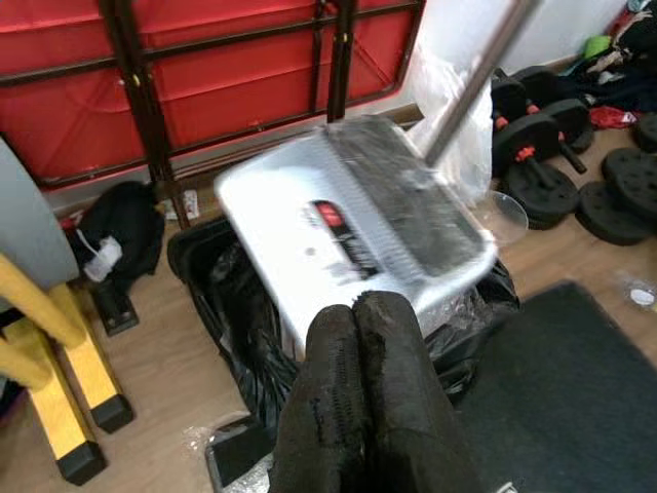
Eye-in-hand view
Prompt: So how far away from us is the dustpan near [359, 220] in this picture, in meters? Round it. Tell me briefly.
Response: The depth of the dustpan near [359, 220] is 0.48 meters.

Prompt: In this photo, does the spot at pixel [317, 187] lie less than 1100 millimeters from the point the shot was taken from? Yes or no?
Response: yes

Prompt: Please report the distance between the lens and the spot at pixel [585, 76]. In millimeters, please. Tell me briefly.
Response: In this image, the depth of the spot at pixel [585, 76] is roughly 1467 millimeters.

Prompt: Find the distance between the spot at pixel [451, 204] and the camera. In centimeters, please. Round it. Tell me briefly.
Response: The spot at pixel [451, 204] has a depth from the camera of 47 centimeters.

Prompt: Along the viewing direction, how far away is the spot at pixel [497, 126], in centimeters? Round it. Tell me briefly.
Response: Relative to the camera, the spot at pixel [497, 126] sits at a depth of 119 centimeters.

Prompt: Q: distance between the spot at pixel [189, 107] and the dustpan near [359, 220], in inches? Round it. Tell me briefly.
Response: The spot at pixel [189, 107] and the dustpan near [359, 220] sit about 20 inches from each other.

